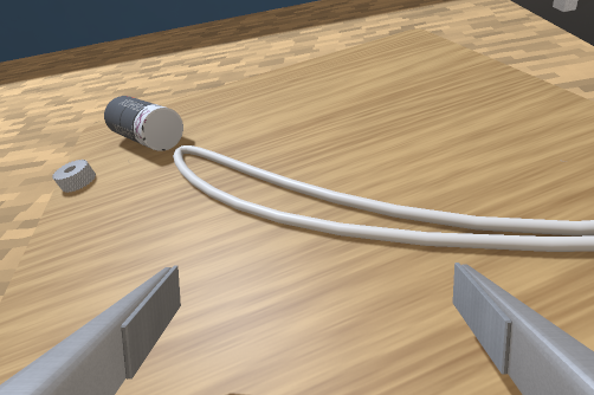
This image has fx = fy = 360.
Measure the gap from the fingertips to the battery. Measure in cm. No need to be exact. 19cm.
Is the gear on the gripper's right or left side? Left.
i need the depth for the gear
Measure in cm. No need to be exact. 25cm.
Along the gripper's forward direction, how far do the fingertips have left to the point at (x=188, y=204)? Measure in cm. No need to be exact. 10cm.
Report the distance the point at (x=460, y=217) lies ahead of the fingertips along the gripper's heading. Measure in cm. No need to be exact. 4cm.
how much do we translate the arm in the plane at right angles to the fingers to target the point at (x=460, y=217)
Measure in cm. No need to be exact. 7cm right, then 1cm up.
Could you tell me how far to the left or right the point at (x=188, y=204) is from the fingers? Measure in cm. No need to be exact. 8cm left.
